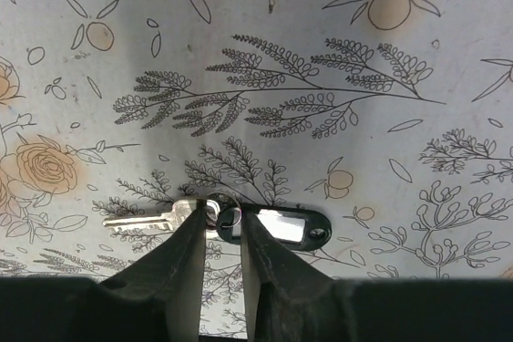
1. how far the black-headed key near (290, 226) from gripper fingers
About 2.8cm.
